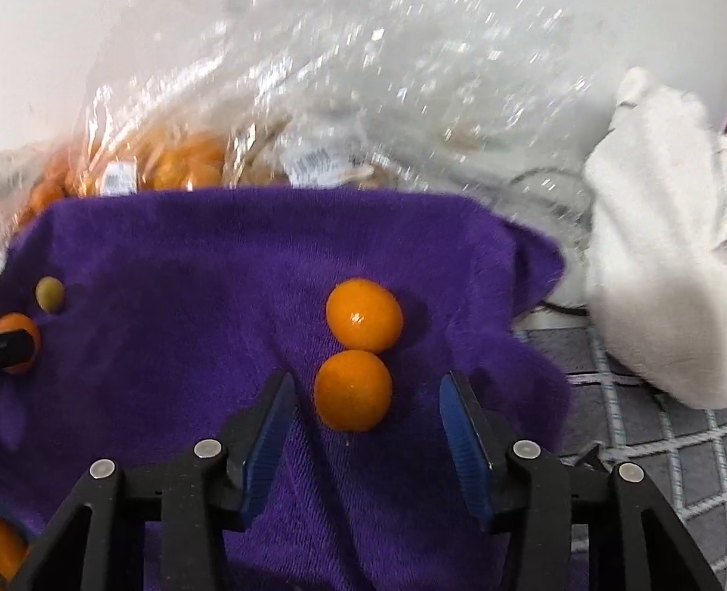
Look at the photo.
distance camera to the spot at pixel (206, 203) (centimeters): 20.4
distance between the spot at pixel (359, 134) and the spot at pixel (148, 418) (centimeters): 20.3
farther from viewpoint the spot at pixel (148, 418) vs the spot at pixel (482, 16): spot at pixel (482, 16)
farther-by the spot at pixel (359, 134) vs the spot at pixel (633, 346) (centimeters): 7.8
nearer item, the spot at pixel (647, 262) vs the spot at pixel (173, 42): spot at pixel (647, 262)
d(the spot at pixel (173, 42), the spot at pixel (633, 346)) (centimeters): 37.6
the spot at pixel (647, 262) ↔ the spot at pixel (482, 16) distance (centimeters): 18.9
